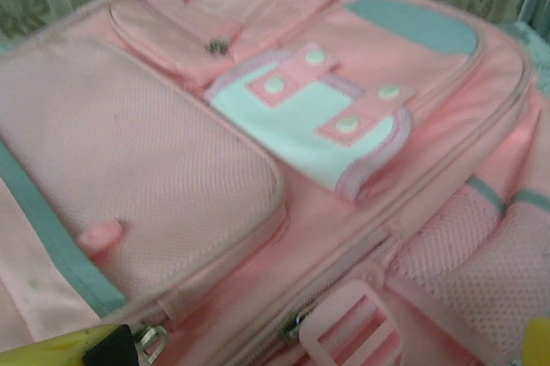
Is the bag at (200, 150) on the gripper's right or left side? Tell me briefly.
My answer: left.
What's the left-right separation from the fingertips to the pink buckle at (353, 340)? Tell me briefly.
About 0.010 meters right.
Moving forward 0.19 meters along where it's aimed, does the hand stay short of the bag at (200, 150)?
No
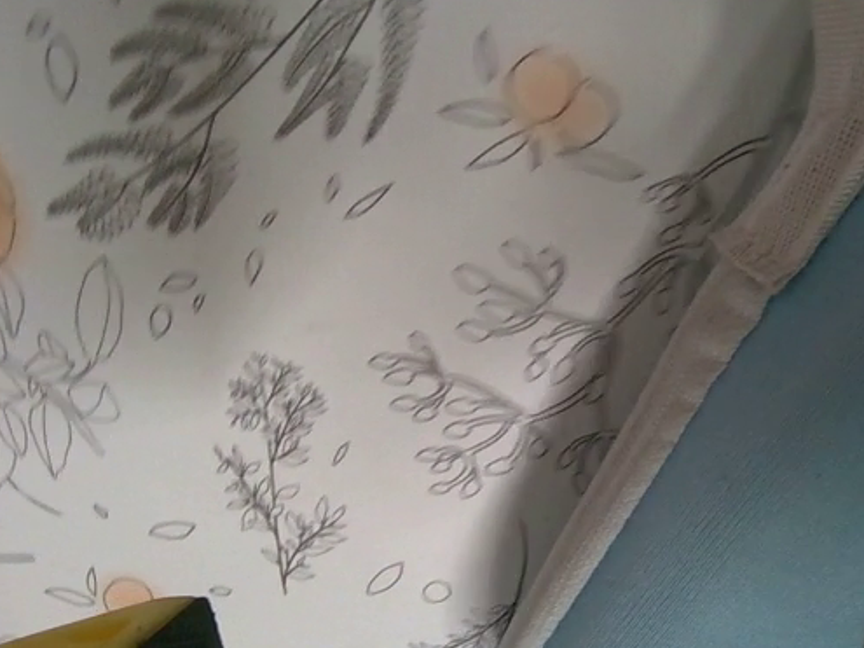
Is the blue case at (809, 470) on the gripper's right or left side? Tell me briefly.
My answer: right.
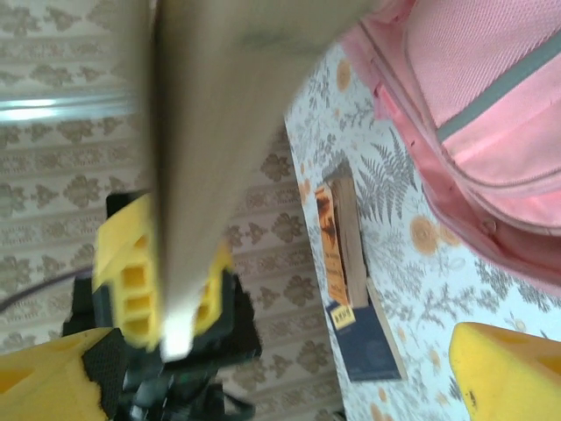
Is the bag at (478, 114) on the gripper's right or left side? Tell me briefly.
My answer: right.
